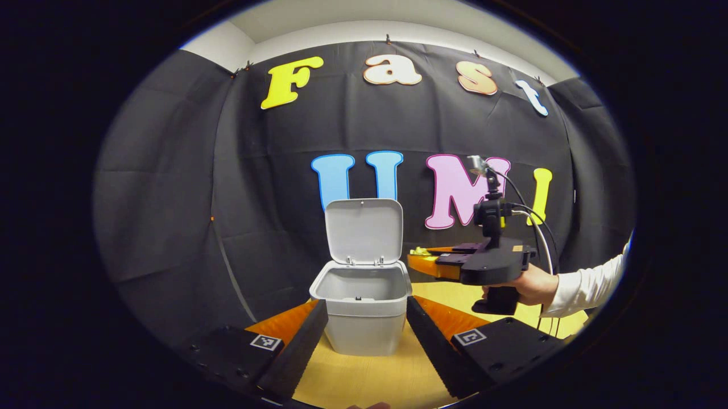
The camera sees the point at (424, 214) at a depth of 65.2 centimeters.
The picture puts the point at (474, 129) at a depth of 54.8 centimeters.
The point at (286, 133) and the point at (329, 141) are 19.6 centimeters apart.
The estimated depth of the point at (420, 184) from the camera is 62.7 centimeters.
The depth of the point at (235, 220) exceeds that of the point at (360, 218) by 20.5 centimeters.
